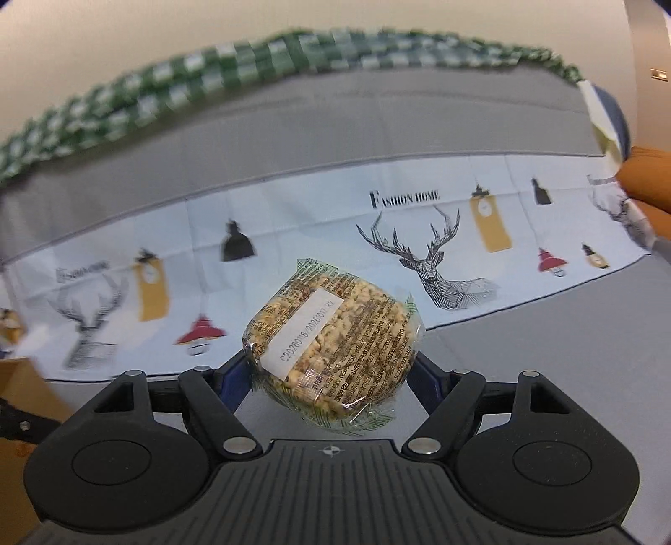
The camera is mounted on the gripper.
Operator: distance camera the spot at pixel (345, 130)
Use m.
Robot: Looks like 0.470 m.
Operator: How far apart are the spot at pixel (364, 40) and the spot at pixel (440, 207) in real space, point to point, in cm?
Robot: Straight line: 33.3 cm.
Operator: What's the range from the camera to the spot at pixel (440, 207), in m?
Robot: Maybe 0.493 m.
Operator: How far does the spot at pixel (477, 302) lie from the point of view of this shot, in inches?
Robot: Somewhere near 15.3 in.
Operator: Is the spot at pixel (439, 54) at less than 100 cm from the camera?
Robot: Yes.
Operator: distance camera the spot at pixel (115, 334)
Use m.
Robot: Its depth is about 0.403 m.
